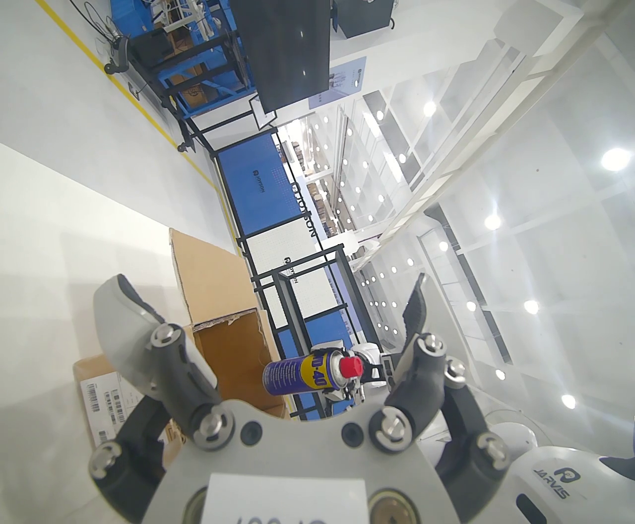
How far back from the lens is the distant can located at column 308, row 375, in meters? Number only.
0.41
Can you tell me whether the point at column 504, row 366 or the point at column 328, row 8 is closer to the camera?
point at column 328, row 8
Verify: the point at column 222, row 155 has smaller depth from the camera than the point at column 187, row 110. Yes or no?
no
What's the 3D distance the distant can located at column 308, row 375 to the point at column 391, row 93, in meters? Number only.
5.16
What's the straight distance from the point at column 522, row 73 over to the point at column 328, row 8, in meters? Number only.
4.00
